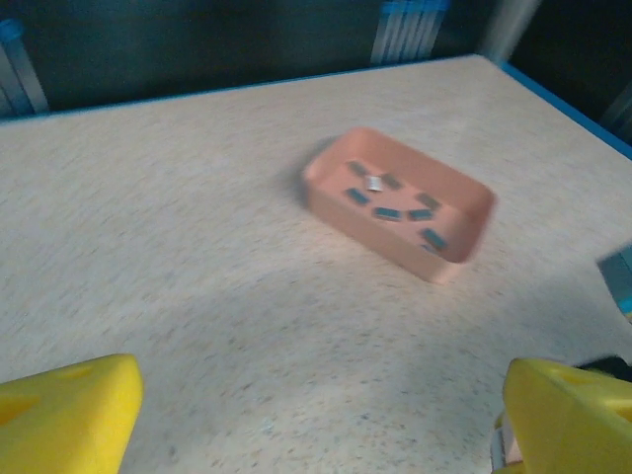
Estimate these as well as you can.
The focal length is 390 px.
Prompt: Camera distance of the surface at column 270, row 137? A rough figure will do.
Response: Roughly 48 centimeters

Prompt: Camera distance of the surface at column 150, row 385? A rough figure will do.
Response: Roughly 28 centimeters

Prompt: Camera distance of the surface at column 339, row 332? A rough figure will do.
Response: Roughly 33 centimeters

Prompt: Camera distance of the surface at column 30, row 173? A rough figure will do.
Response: Roughly 39 centimeters

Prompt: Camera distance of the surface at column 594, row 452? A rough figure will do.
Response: Roughly 6 centimeters

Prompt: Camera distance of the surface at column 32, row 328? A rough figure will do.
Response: Roughly 29 centimeters

